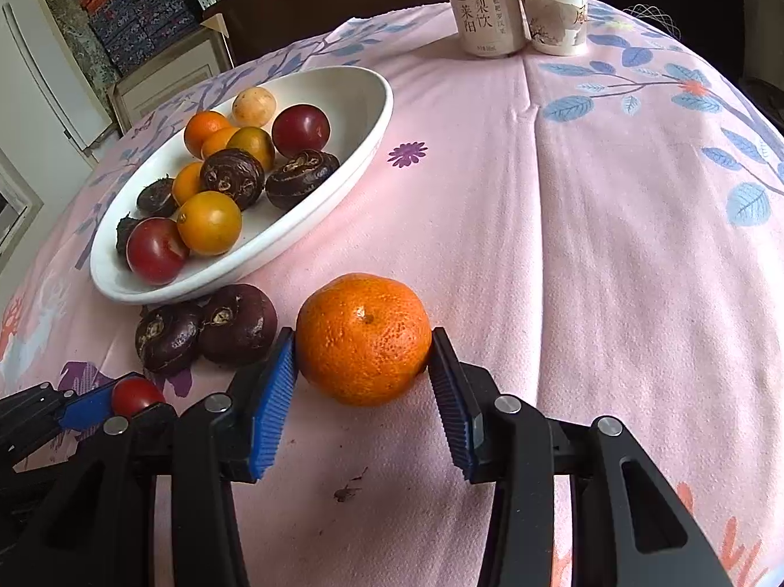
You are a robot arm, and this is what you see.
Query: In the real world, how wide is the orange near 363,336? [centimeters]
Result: roughly 4.3 centimeters
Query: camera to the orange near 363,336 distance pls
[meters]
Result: Estimated at 0.103 meters.
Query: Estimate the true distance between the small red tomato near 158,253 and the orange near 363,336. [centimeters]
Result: Somewhere around 14.1 centimeters.
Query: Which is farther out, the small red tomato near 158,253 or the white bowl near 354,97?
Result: That's the white bowl.
